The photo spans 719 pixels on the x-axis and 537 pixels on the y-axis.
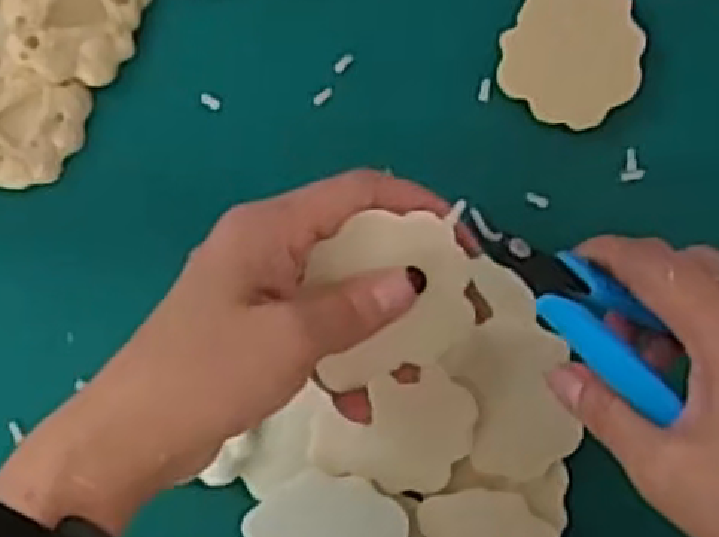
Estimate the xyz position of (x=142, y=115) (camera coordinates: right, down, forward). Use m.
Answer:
(-0.098, -0.069, 0.497)

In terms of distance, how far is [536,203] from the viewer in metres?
0.476

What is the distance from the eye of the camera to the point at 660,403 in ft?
1.096

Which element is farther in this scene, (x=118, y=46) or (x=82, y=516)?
(x=118, y=46)

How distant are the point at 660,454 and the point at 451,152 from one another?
0.199 meters

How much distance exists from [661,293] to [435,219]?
74mm

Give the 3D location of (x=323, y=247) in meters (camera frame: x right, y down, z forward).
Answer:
(-0.012, -0.007, 0.362)

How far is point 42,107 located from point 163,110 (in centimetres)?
5.3

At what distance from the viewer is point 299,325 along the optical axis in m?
0.334

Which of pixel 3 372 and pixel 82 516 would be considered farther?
pixel 3 372

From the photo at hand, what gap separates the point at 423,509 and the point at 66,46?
0.827 ft

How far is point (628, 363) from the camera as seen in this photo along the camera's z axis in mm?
339

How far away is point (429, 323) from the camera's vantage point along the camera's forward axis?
374mm

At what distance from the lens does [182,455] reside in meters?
0.327

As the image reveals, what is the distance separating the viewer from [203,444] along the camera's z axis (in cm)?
32.8

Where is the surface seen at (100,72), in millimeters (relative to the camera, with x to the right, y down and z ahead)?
(-115, -87, 492)

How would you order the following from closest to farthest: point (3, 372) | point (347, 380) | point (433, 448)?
point (347, 380) < point (433, 448) < point (3, 372)

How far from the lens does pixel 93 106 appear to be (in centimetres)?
49.8

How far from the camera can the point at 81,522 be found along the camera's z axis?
12.46 inches

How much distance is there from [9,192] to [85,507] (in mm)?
224

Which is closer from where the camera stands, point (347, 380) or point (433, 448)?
point (347, 380)

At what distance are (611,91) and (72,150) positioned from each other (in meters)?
0.235

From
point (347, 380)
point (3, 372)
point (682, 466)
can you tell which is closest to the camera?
point (682, 466)
